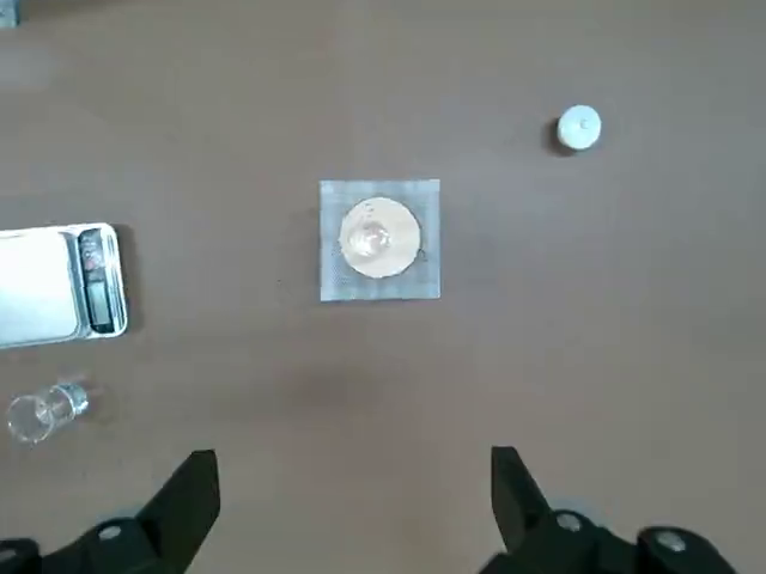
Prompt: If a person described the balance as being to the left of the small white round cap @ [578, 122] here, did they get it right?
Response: Yes.

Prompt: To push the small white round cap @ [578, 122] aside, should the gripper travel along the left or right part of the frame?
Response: Right.

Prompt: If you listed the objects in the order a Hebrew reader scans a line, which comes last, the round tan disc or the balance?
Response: The balance.

